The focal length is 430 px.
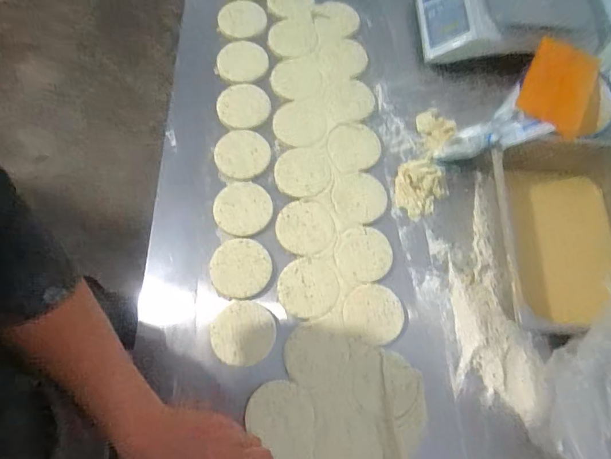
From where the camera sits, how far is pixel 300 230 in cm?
72.5

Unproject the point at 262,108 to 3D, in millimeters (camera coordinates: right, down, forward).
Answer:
(-84, -234, 830)

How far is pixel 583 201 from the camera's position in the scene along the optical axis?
798 millimetres

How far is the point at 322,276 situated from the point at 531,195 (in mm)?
466

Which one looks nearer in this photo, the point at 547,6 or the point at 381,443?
the point at 381,443

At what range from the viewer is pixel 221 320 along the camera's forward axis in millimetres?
692

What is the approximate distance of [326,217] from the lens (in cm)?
73.1

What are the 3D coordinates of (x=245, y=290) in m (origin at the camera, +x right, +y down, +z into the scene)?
(-0.098, 0.099, 0.701)

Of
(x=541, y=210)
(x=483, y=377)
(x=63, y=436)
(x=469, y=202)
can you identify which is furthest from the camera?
(x=541, y=210)

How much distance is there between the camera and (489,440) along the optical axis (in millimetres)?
639

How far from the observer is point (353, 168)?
2.541ft

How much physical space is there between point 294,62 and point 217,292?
1.584ft

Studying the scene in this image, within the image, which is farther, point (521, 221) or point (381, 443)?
point (521, 221)

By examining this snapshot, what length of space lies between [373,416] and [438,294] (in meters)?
0.226

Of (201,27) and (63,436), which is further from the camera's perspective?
(201,27)

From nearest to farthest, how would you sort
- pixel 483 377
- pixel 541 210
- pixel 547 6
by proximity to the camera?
pixel 483 377 → pixel 541 210 → pixel 547 6

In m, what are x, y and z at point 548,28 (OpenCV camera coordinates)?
(0.569, -0.470, 1.007)

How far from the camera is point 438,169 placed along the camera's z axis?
78.6 cm

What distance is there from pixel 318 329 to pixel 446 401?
0.229 meters

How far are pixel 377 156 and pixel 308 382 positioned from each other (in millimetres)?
419

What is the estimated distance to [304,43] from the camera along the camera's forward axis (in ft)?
2.882

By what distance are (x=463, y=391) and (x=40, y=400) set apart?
22.55 inches

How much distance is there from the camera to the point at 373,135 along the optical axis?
0.823 metres
